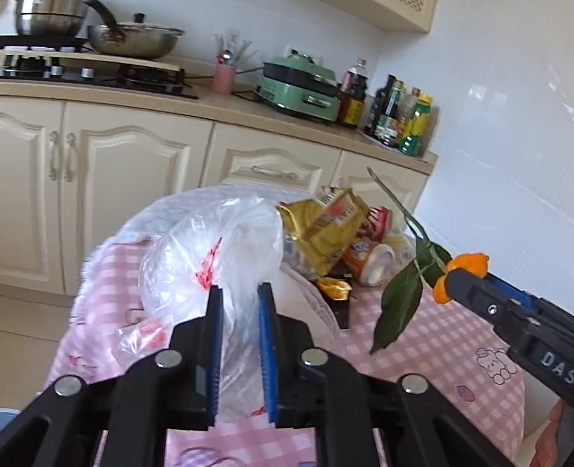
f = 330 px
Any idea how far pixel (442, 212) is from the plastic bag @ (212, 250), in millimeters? Roughly 1133 millimeters in a straight line.
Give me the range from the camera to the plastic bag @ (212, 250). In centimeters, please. Estimated at 14.3 centimeters.
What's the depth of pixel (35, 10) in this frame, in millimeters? The depth is 604 millimeters.
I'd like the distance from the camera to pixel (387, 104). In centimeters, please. Looks like 116.0 centimeters.
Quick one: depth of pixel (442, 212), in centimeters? Roughly 109.8 centimeters.
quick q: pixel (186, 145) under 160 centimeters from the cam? yep
